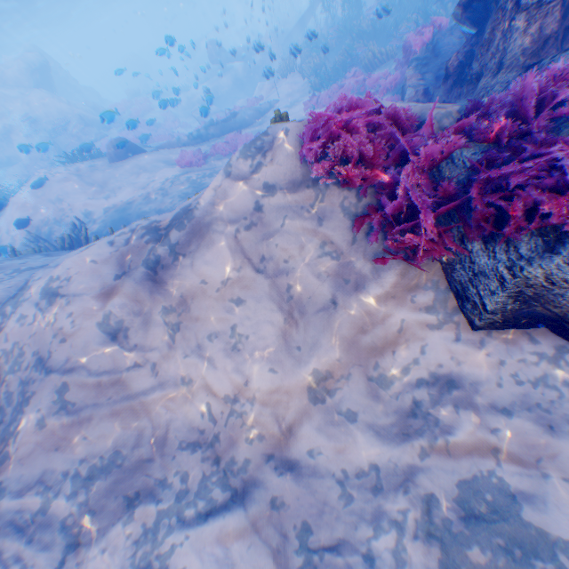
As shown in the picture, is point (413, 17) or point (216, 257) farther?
point (413, 17)

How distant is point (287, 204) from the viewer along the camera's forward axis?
13.8ft

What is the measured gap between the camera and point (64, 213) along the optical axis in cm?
1235

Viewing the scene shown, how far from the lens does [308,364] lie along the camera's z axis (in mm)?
3795

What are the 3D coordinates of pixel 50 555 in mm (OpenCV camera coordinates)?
(-2750, 3178, 3340)

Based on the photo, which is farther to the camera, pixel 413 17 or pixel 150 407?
pixel 413 17

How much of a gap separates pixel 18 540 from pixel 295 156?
6.07 m

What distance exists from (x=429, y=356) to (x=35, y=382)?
560cm

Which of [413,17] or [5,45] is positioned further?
[5,45]

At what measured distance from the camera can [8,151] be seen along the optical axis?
76.1 ft

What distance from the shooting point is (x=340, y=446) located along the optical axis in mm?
3414

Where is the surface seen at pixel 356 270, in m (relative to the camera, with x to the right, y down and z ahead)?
(1.01, -0.19, 3.98)

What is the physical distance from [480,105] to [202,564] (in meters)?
6.70

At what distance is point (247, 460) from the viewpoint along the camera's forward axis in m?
3.58

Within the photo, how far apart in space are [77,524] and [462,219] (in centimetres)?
598

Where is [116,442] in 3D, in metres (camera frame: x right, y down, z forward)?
(-2.28, 2.14, 3.85)

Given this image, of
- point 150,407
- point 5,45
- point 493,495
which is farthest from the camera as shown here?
point 5,45

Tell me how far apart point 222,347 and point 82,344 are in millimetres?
2156

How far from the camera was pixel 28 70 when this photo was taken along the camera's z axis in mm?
24000

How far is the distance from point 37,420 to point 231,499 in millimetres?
2916

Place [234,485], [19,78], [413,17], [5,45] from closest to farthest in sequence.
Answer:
[234,485], [413,17], [19,78], [5,45]

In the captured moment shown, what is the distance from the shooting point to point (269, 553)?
3.07 m

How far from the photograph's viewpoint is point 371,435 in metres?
3.37
